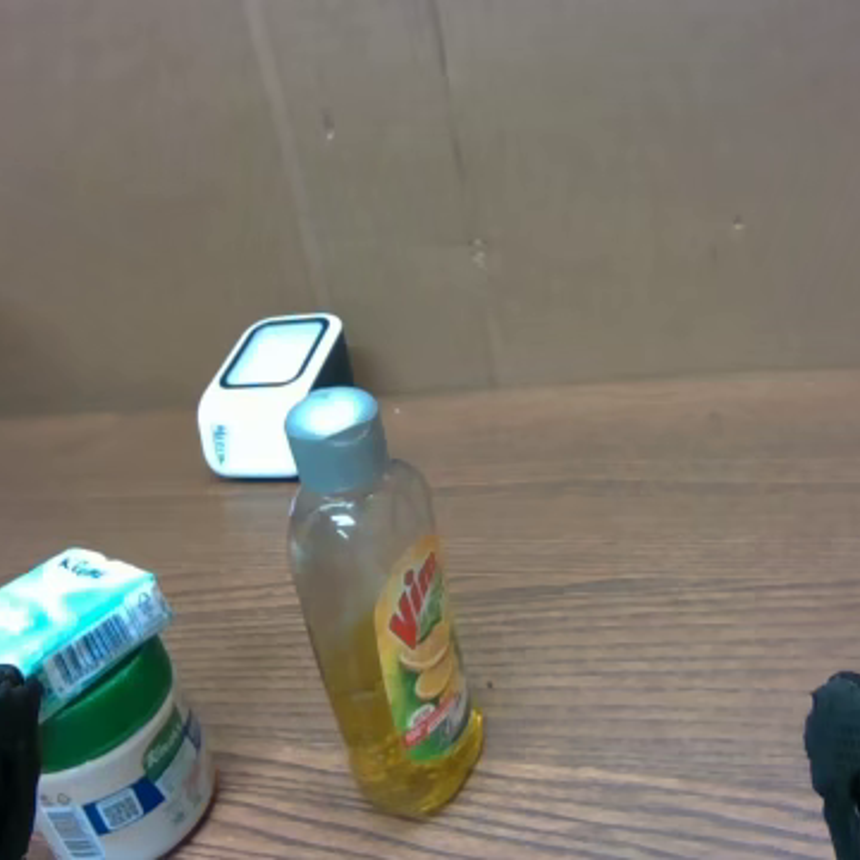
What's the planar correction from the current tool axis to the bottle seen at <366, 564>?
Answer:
26 millimeters left; 76 millimeters down
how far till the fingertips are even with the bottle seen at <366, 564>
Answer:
140 millimeters
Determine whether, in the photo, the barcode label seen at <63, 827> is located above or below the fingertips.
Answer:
below
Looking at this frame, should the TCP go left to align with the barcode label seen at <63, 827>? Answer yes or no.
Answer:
yes
